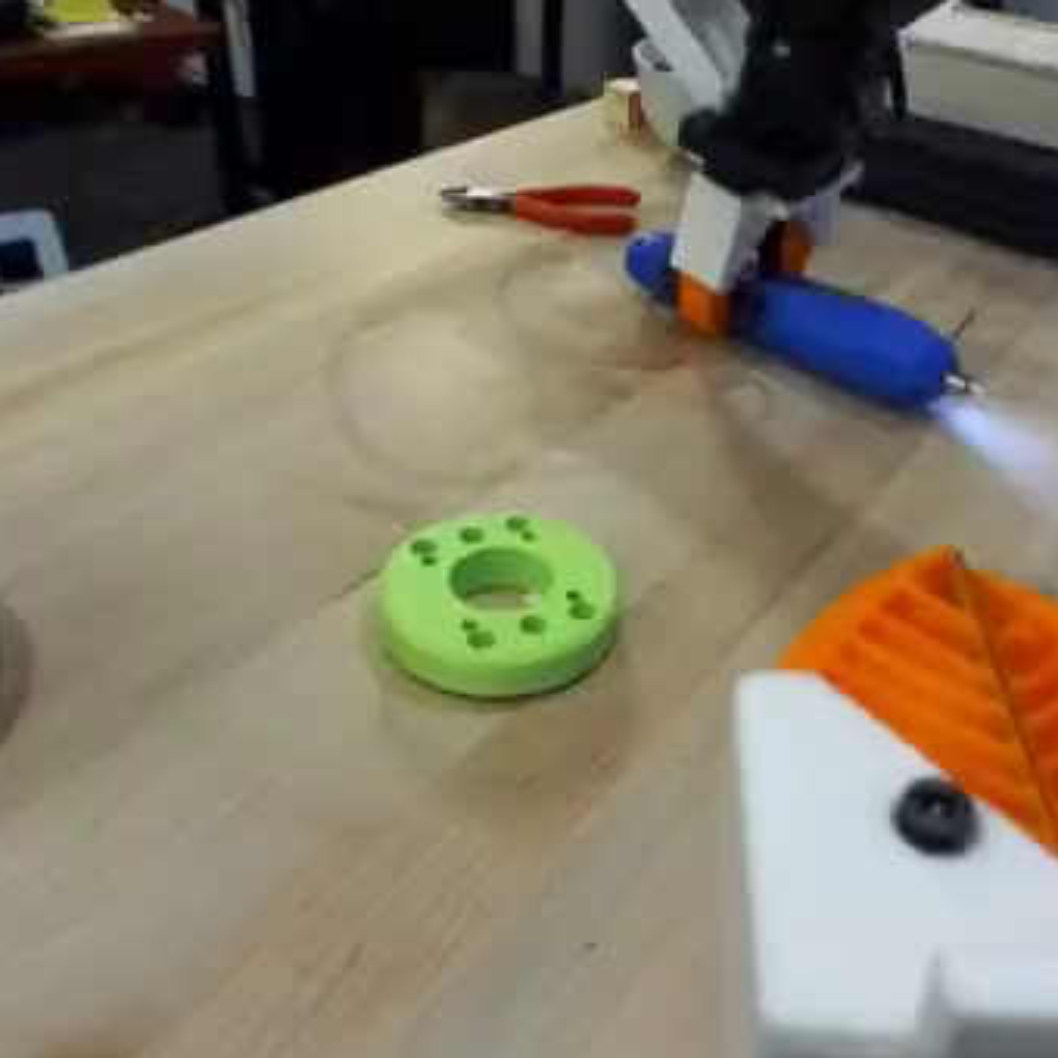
How wide is the green disc at (499, 608), so I know how far to open the claw, in inches?
Answer:
3.3 inches
How far is the screwdriver at (832, 331) from me, looking through this camera, in inches?
Answer:
23.1 inches
